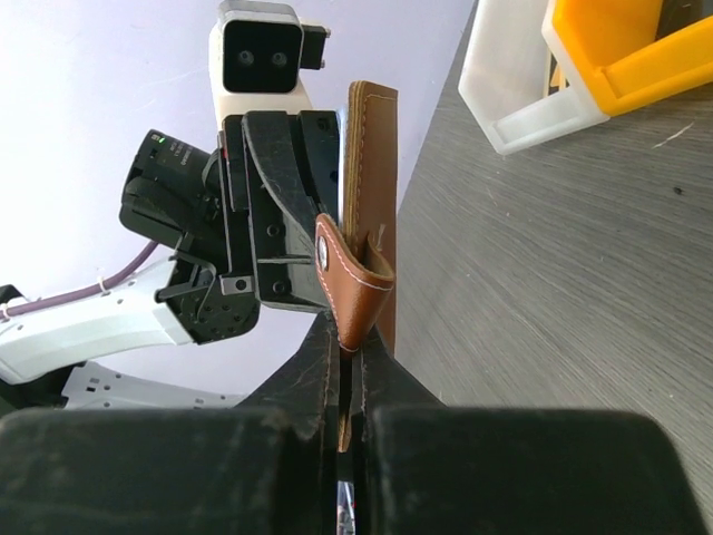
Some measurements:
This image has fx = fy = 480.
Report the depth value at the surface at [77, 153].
684 millimeters from the camera.
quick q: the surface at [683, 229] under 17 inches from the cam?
yes
